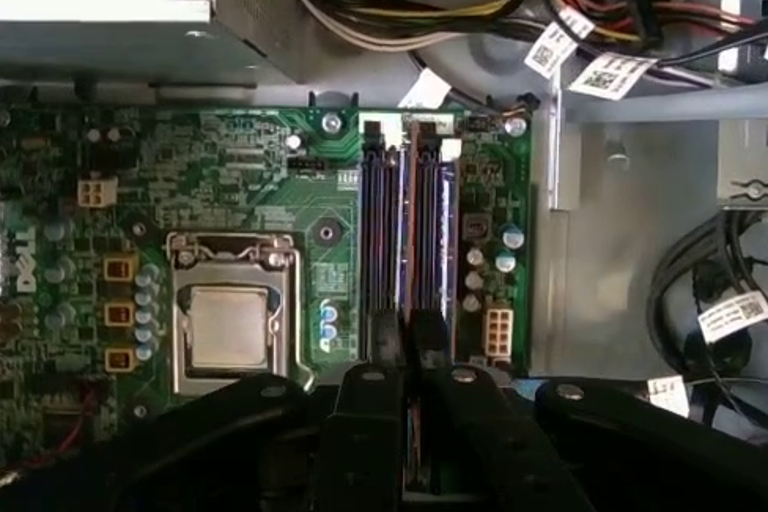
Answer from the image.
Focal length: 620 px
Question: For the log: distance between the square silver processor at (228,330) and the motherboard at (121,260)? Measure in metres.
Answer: Just about 0.050 metres.

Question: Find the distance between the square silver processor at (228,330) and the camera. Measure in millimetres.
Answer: I'd say 246 millimetres.

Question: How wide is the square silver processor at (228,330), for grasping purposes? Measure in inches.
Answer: Maybe 1.2 inches.

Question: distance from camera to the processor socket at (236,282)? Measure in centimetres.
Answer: 24.6 centimetres, roughly.

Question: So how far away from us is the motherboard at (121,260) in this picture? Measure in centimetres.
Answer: The depth is 24.2 centimetres.

